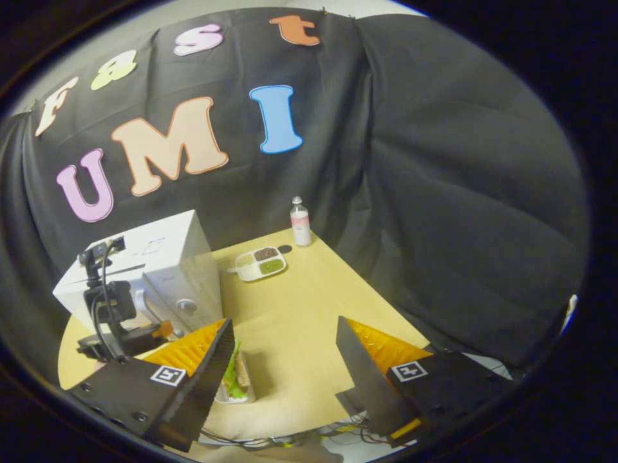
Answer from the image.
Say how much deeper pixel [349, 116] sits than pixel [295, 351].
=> 32.8cm.
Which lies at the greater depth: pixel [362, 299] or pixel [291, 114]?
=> Pixel [291, 114].
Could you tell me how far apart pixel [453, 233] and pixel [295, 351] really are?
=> 59.3cm.
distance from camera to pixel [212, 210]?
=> 67.7cm.
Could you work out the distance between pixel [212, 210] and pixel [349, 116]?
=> 65.9cm.
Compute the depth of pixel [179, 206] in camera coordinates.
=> 61.3cm.
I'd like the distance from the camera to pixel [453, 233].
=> 54.8cm.
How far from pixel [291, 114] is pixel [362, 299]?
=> 68.7cm.
